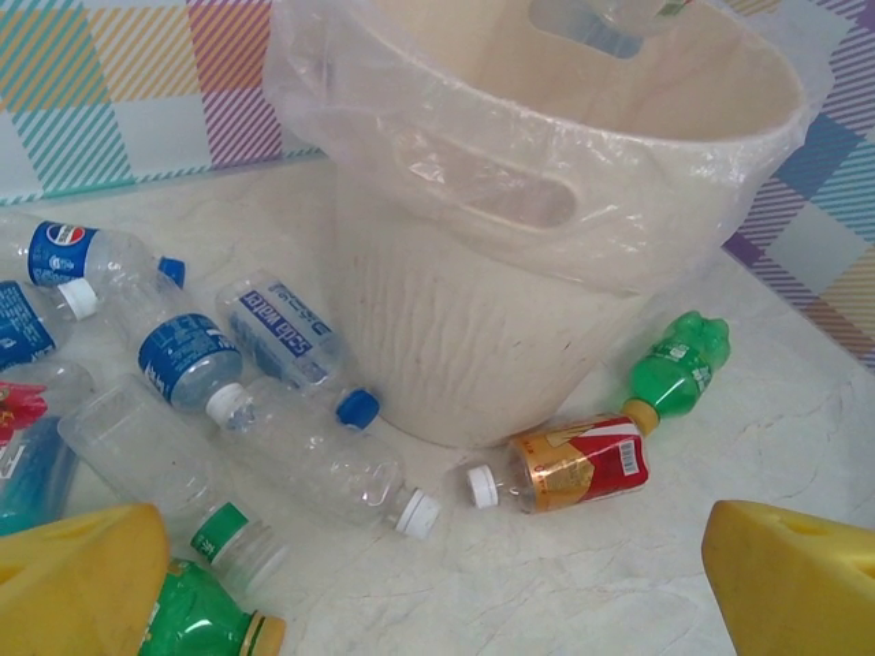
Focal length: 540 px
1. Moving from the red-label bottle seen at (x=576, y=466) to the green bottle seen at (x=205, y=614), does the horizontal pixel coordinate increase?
no
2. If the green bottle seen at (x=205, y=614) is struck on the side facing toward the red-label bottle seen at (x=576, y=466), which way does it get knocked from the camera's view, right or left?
left
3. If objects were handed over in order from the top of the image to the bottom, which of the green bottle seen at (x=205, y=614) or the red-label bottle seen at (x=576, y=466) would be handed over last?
the green bottle
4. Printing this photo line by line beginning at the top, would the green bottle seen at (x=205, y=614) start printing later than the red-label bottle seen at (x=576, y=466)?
yes
